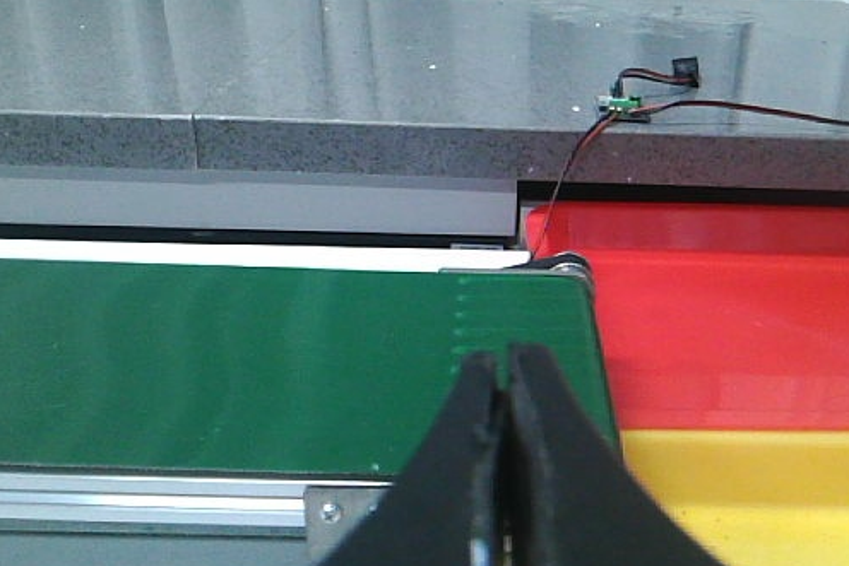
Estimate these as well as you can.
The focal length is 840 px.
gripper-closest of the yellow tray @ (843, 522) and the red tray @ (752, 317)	the yellow tray
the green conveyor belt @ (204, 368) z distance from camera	0.34 m
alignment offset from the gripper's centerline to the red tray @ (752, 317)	0.15 m right, 0.19 m down
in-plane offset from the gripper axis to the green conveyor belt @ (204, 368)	0.12 m left, 0.12 m down
